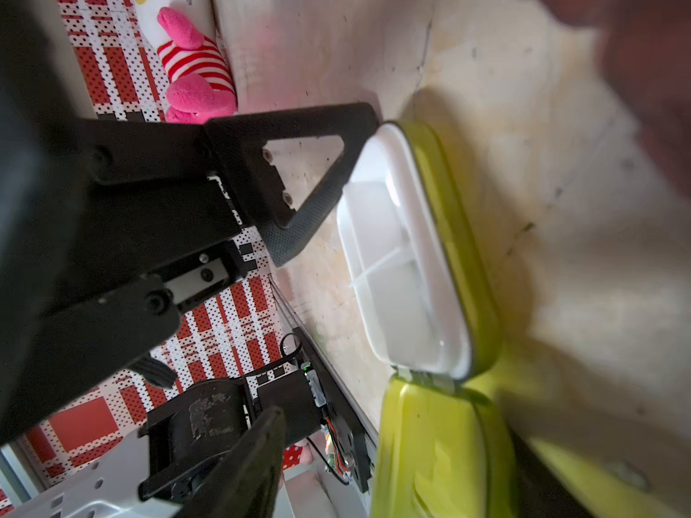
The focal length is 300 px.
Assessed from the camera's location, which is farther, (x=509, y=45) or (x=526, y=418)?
(x=526, y=418)

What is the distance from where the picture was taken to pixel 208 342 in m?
0.594

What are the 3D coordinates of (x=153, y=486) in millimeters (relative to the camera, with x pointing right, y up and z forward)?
(-144, -160, 245)

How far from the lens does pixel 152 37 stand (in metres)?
0.373

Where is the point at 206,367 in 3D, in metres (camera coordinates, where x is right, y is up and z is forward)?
(-0.258, -0.190, 0.600)

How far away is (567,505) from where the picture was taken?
5.7cm

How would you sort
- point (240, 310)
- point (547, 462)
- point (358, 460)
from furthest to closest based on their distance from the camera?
point (240, 310) > point (358, 460) > point (547, 462)

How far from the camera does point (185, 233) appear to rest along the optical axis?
0.129 metres

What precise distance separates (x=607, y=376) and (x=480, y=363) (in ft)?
0.083

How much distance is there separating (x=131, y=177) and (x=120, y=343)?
0.051m

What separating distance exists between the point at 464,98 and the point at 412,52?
2.5 cm

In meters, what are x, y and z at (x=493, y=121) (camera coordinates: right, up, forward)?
(0.034, 0.030, 0.067)

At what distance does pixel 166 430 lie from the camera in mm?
279

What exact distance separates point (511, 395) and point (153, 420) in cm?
30.3

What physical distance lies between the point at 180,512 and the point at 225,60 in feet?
1.457

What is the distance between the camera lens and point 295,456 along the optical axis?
0.684 meters

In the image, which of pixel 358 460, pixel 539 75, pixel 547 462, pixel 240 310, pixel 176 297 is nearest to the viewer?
pixel 539 75

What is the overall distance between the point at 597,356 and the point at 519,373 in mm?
24

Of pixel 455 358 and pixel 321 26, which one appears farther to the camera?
pixel 321 26

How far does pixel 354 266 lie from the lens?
0.103 metres

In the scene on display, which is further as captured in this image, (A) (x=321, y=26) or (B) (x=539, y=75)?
(A) (x=321, y=26)

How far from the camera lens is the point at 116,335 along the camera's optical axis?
0.307ft

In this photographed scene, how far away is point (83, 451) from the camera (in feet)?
1.822
